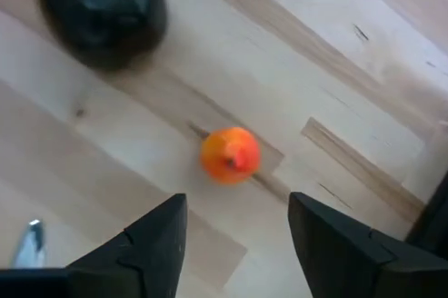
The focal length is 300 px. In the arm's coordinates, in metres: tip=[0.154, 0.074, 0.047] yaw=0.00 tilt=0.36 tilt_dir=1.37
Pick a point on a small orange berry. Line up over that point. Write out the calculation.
Small orange berry: pixel (229, 154)
Spot straight below the gripper: (226, 188)
Error right in the picture ≈ -0.001 m
Error up in the picture ≈ 0.019 m
Picture right, in the arm's axes = (cos(yaw), sin(yaw)) = (cos(0.00), sin(0.00)) = (1.000, 0.000)
Picture up, in the arm's axes = (-sin(yaw), cos(yaw)) = (0.000, 1.000)
Move = error right * picture right + error up * picture up = -0.001 * (1.000, 0.000) + 0.019 * (0.000, 1.000) = (-0.001, 0.019) m
Target = tip + move = (0.154, 0.074) + (-0.001, 0.019) = (0.153, 0.093) m
Length of the move = sqrt((-0.001)^2 + 0.019^2) = 0.019 m
Lined up to begin with (within 0.02 m)? 0.019 < 0.02, so yes
